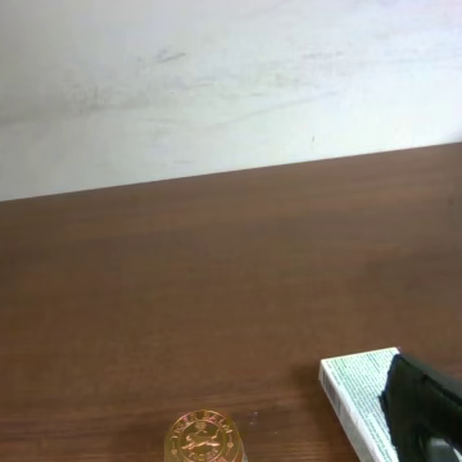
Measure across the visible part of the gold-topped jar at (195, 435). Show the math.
Actual size ≈ 3.7 cm
Endpoints: (166, 435), (239, 435)
Apparent size = 239 - 166 = 73 px
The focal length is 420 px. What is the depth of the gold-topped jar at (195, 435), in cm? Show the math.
Distance from the camera = focal length × actual size / apparent size = 420 × 3.7 / 73 = 21.3 cm
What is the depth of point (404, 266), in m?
0.375
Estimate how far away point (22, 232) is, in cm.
54.5
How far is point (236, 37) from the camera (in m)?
0.525
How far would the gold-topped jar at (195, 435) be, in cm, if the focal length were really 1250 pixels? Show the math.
Distance from the camera = focal length × actual size / apparent size = 1250 × 3.7 / 73 = 63.4 cm
